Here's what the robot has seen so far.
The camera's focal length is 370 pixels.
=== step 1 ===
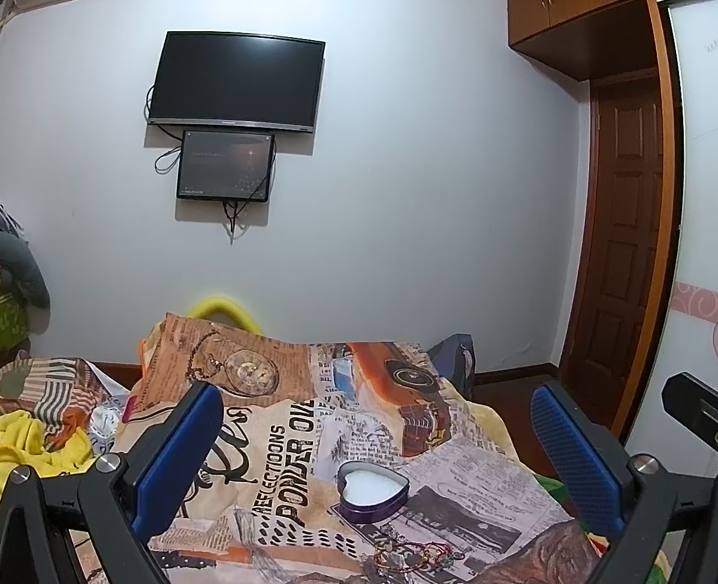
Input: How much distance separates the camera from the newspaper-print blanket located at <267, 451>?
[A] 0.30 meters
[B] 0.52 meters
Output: B
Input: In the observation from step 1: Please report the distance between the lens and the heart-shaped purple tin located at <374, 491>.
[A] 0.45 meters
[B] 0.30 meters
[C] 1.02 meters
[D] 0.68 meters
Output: A
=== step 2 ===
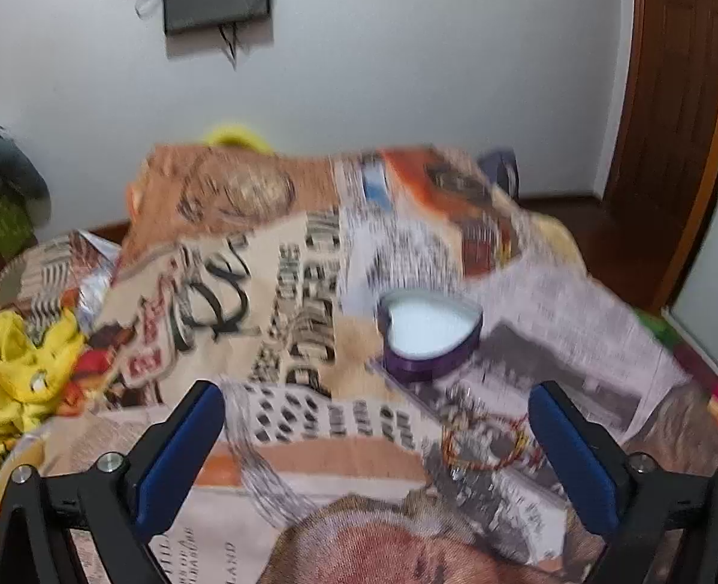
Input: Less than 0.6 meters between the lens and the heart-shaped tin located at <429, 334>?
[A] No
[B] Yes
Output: B
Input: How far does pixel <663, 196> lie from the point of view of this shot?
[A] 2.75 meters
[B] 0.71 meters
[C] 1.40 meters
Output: C
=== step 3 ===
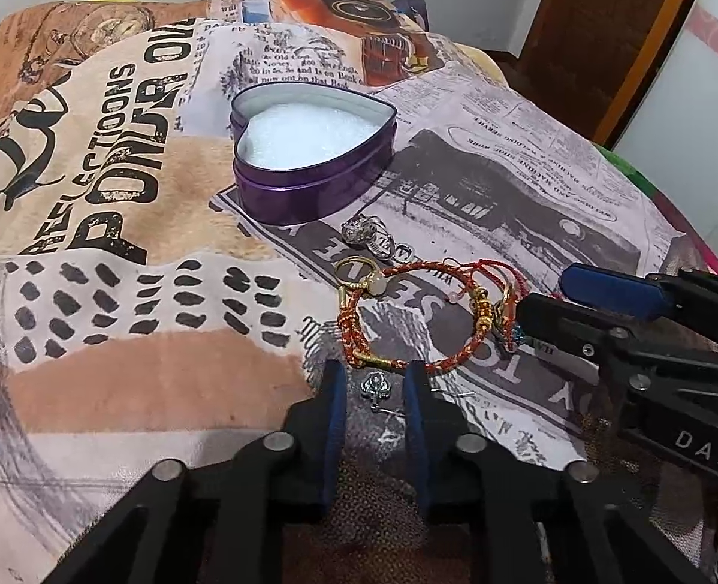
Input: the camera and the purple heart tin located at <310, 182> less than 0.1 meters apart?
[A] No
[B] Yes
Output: A
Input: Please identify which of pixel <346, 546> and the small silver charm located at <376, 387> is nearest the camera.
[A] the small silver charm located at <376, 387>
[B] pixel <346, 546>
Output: B
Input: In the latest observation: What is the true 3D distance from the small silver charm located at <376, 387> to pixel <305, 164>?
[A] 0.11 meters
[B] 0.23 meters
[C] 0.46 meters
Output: A
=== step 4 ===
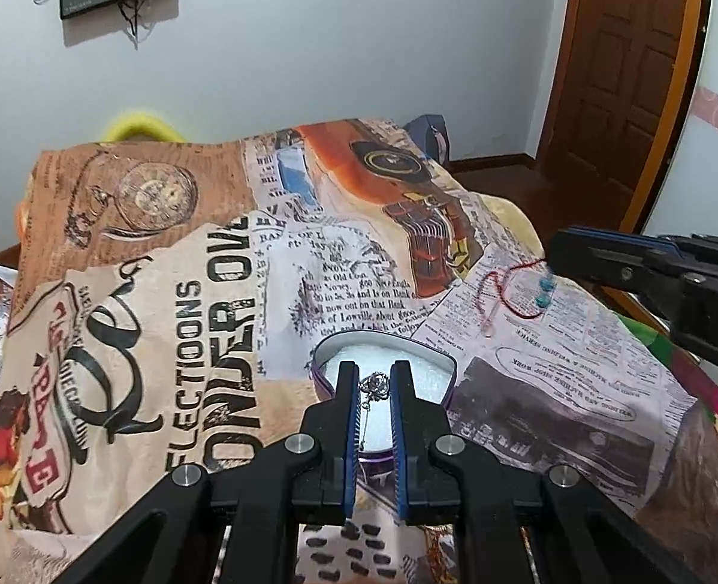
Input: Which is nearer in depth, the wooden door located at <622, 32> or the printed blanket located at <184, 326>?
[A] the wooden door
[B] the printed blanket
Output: B
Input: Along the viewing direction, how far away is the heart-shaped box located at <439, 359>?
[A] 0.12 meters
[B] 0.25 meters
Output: B
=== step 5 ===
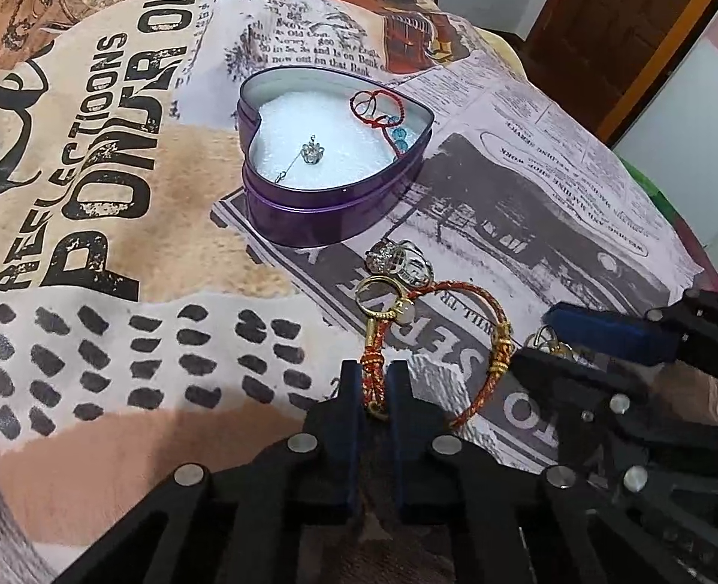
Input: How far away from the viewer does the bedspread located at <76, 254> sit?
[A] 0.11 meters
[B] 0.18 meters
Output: A
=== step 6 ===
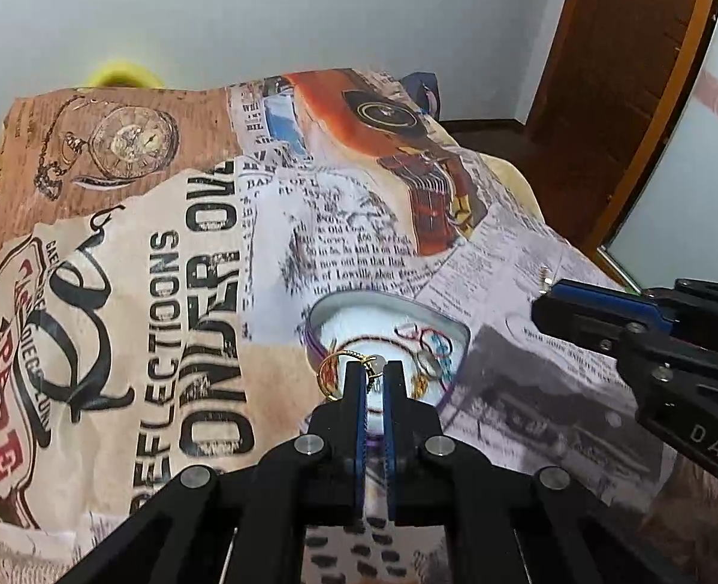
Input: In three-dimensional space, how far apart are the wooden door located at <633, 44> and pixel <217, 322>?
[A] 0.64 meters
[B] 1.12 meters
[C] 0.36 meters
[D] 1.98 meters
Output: D
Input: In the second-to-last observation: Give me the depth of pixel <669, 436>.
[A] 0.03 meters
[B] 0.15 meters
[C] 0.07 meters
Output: C
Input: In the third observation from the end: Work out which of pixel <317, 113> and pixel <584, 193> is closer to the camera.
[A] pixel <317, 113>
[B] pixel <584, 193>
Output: A
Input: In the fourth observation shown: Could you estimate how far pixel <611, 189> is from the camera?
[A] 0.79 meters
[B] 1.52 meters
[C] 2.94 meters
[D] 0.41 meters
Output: B
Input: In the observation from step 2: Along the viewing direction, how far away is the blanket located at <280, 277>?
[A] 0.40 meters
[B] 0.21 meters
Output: A
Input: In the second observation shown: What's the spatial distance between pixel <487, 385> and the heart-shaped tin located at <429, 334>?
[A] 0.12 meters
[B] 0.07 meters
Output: B
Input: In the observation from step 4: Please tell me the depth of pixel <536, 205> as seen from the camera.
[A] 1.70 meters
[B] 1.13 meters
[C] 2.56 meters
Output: A
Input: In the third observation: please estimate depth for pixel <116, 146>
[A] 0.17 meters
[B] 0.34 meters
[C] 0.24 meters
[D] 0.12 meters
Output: A
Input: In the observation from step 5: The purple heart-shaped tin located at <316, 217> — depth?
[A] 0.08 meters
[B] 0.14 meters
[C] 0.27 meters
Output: B
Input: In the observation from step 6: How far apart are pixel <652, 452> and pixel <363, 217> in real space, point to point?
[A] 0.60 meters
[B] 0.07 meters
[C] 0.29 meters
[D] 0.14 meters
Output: C
